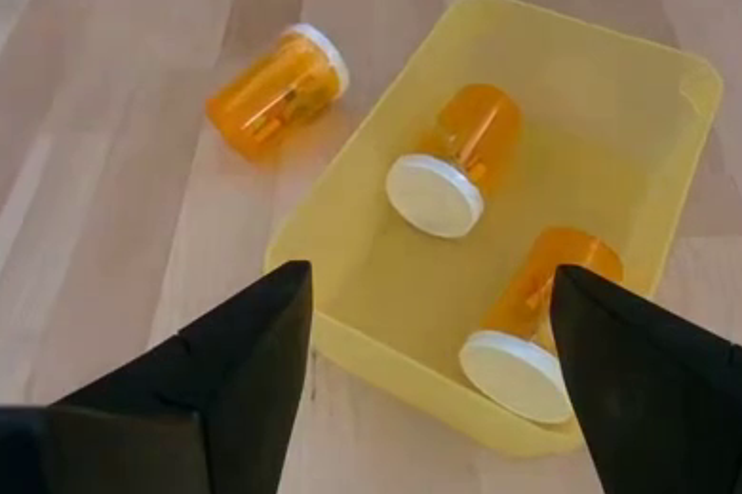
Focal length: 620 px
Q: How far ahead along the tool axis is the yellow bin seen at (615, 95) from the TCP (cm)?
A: 20.4 cm
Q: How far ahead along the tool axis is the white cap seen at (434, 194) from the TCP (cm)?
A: 16.2 cm
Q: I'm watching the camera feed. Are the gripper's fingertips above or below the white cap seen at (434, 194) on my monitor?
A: below
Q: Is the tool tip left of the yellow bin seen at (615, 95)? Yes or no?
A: yes
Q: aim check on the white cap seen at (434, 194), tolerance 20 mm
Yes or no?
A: no
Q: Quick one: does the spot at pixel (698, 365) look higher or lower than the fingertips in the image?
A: lower
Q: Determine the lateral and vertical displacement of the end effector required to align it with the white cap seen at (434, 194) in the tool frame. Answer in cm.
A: 1.4 cm right / 4.1 cm down
